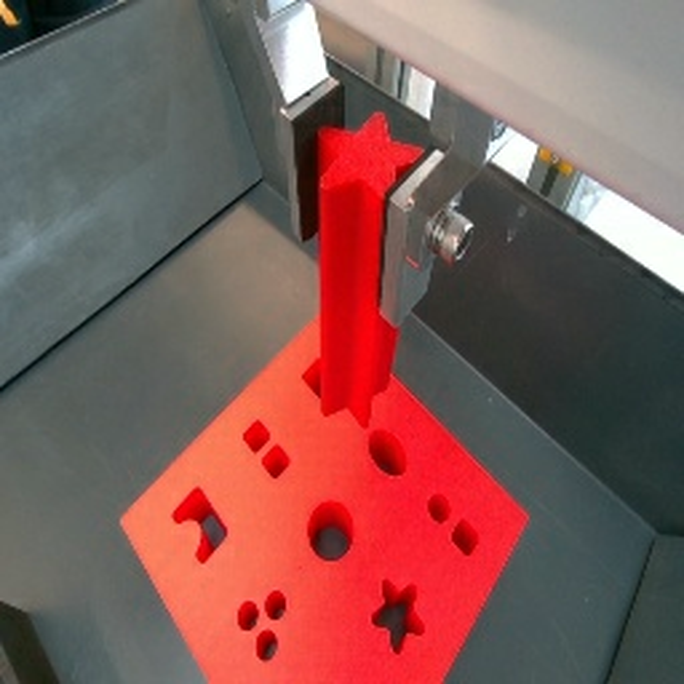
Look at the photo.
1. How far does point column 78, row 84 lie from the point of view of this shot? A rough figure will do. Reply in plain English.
Its depth is about 46 cm.
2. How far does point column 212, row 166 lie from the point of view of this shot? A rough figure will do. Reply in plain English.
Its depth is about 55 cm.
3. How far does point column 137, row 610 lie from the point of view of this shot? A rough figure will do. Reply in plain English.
Its depth is about 34 cm.
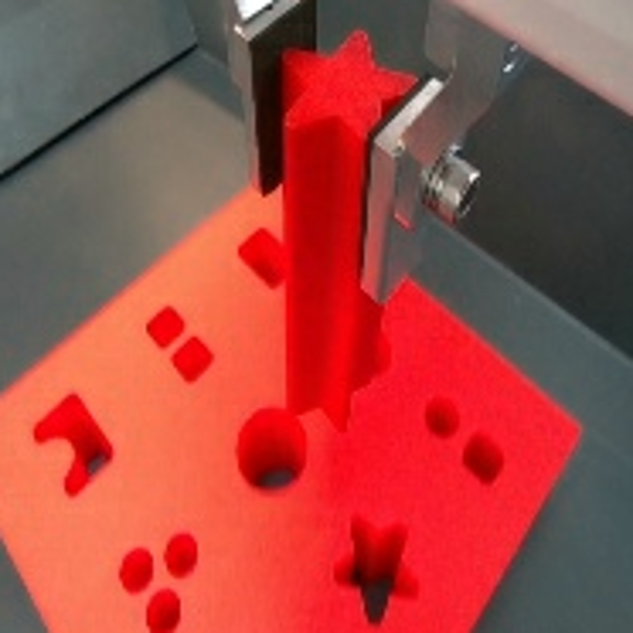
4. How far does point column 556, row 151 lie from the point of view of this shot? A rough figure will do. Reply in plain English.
Its depth is about 33 cm.
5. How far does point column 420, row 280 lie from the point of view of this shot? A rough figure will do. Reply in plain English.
Its depth is about 39 cm.
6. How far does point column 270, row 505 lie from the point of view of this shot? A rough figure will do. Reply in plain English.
Its depth is about 25 cm.
